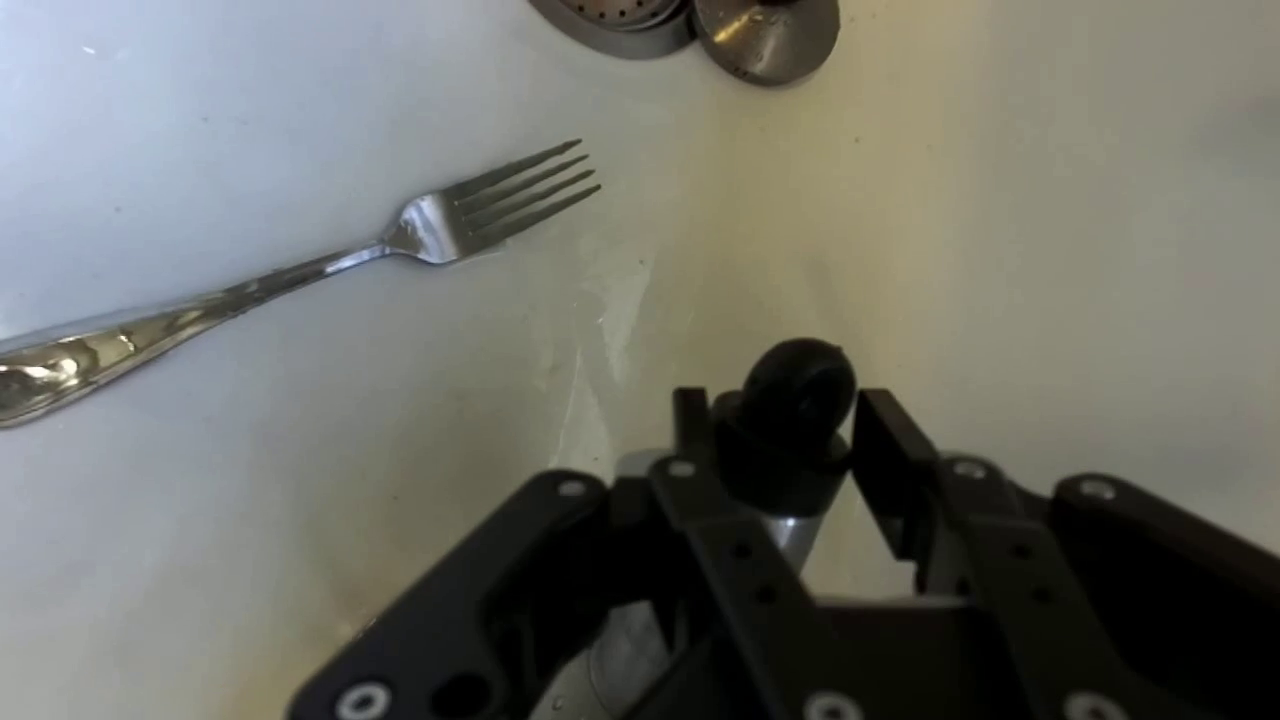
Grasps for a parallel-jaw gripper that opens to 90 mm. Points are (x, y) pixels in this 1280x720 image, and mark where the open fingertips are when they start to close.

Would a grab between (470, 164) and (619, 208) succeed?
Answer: No

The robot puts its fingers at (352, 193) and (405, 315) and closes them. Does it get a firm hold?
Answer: No

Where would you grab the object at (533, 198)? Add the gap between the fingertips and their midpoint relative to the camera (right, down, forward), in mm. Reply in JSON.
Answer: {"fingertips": [[443, 161], [498, 275]], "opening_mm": 47, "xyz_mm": [-67, -55, 282]}

